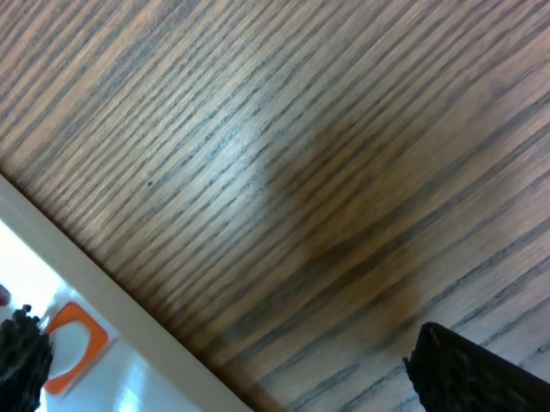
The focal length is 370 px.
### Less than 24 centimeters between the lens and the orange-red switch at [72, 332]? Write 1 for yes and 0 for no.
1

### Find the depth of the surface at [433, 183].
10.9 centimeters

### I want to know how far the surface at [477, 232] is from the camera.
10.8 centimeters

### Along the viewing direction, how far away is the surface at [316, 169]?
11.1 centimeters

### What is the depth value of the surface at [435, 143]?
10.7 centimeters

